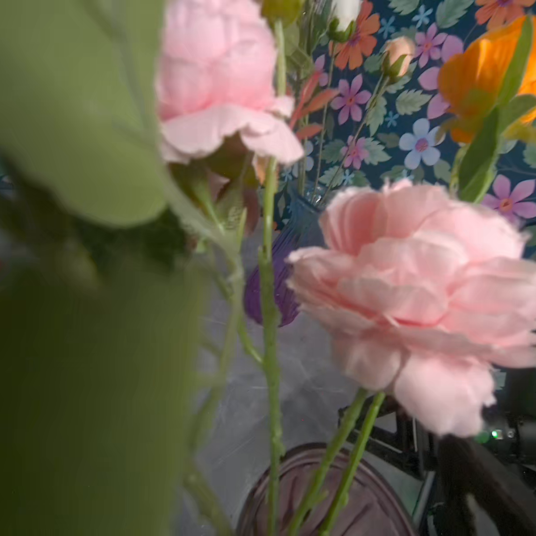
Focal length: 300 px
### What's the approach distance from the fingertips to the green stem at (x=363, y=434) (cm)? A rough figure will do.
4

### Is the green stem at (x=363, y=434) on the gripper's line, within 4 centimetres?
no

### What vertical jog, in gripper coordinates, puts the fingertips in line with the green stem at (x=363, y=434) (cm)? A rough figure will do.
5 down

